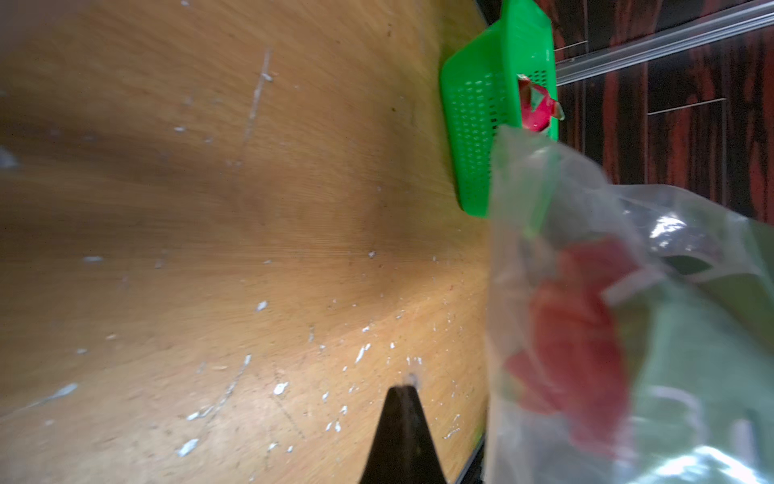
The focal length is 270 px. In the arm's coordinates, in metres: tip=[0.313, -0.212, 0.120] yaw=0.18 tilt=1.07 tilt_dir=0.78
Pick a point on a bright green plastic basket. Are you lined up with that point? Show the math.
Bright green plastic basket: at (512, 49)
Where the gripper would land if it went straight down: (242, 346)
Offset right in the picture: about 0.192 m
Offset up in the picture: about 0.235 m
Picture right, in the arm's axes = (cos(yaw), sin(yaw)) = (cos(0.18), sin(0.18)) = (0.984, 0.179)
Picture up, in the arm's axes = (-sin(yaw), cos(yaw)) = (-0.179, 0.984)
Move = offset right * picture right + offset up * picture up = 0.192 * (0.984, 0.179) + 0.235 * (-0.179, 0.984) = (0.147, 0.266) m
Goal = tip + move = (0.313, -0.212) + (0.147, 0.266) = (0.460, 0.054) m
Length of the move = sqrt(0.147^2 + 0.266^2) = 0.304 m
Lined up (within 0.02 m)? 0.304 >= 0.02, so no
